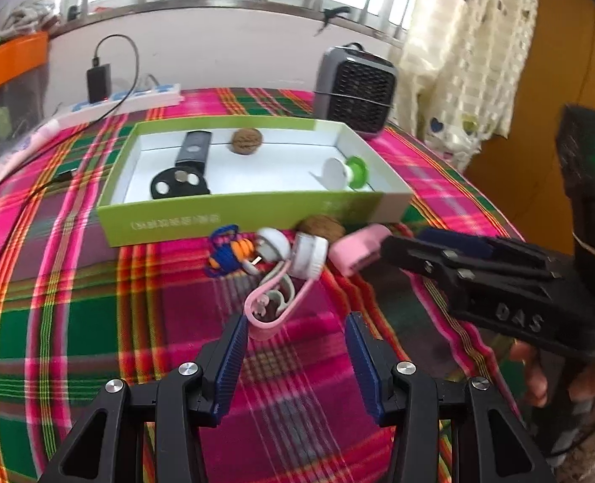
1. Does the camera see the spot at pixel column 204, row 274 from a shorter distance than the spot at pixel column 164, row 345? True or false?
False.
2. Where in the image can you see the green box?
column 229, row 216
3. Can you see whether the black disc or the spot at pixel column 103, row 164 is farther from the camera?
It's the spot at pixel column 103, row 164.
